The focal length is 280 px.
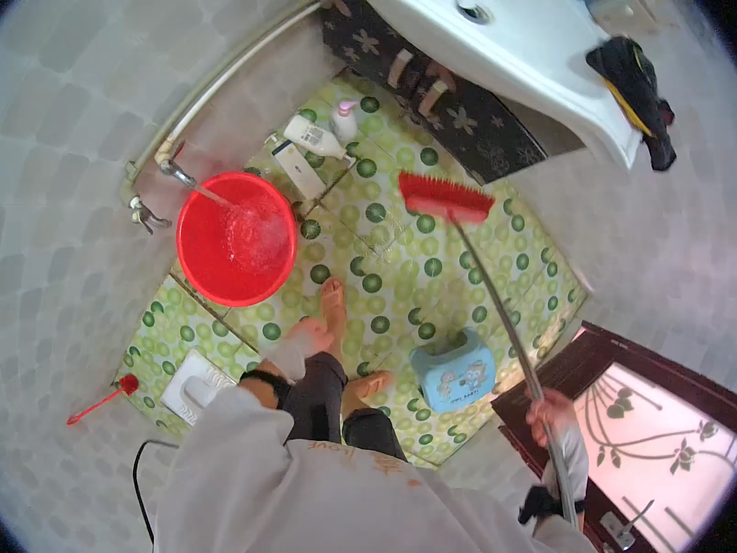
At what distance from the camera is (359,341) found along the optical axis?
109.8 centimetres

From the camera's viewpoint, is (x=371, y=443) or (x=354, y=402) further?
(x=354, y=402)

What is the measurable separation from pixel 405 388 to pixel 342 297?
49.9 centimetres

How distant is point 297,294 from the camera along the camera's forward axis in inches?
41.06

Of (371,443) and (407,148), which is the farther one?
(407,148)

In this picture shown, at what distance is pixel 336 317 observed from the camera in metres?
1.010

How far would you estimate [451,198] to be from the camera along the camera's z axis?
1036mm

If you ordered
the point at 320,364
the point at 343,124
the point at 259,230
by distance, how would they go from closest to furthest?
the point at 320,364 < the point at 343,124 < the point at 259,230

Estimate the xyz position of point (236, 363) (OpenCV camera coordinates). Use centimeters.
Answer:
(-53.8, 36.2, 102.9)

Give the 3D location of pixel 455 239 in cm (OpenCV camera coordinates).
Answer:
(33.6, -14.0, 105.0)

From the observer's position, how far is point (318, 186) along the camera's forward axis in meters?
0.954

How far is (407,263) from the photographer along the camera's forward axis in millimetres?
1064

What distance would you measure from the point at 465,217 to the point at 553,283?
592mm

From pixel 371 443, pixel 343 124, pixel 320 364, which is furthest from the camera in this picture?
pixel 343 124

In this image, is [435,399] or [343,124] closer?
[343,124]

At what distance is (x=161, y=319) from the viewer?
3.196 feet

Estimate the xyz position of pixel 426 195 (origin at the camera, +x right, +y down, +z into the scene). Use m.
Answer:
(0.224, -0.304, 1.026)

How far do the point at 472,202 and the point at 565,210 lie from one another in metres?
0.388

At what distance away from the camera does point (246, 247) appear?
0.927 meters

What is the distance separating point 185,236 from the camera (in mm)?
890

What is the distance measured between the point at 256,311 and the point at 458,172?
0.959m

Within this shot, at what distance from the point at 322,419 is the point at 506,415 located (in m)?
0.910

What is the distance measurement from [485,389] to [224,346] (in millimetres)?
1084
